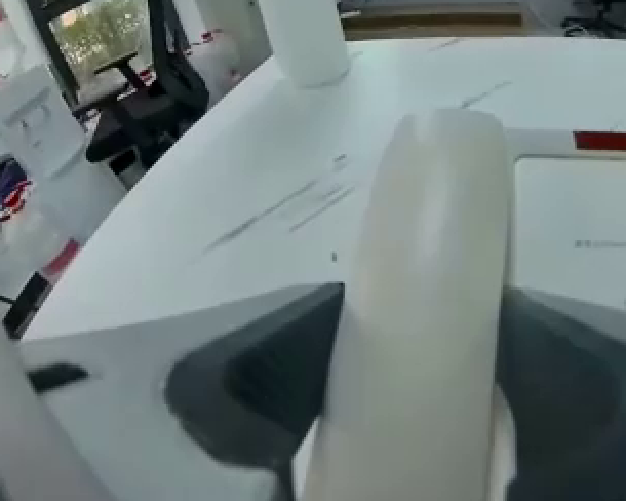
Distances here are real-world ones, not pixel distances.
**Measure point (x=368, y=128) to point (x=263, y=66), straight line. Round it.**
~28 cm

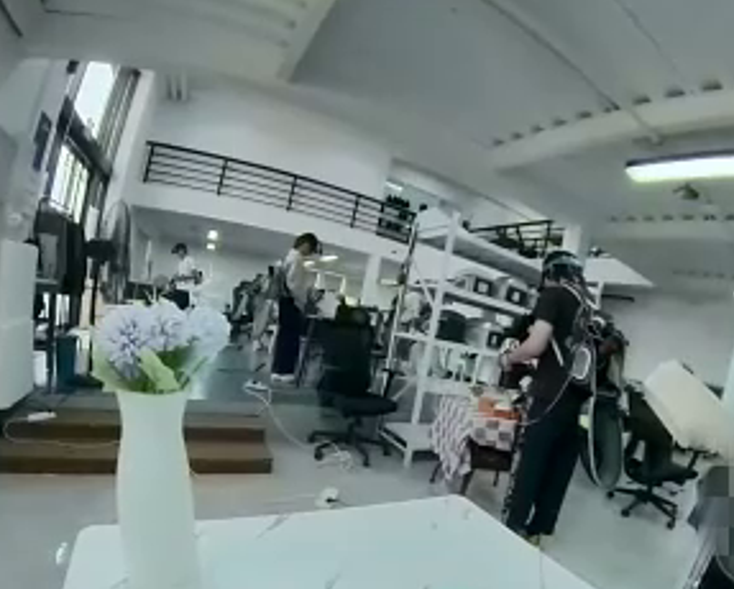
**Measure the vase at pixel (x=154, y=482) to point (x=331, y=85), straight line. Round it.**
~330 cm

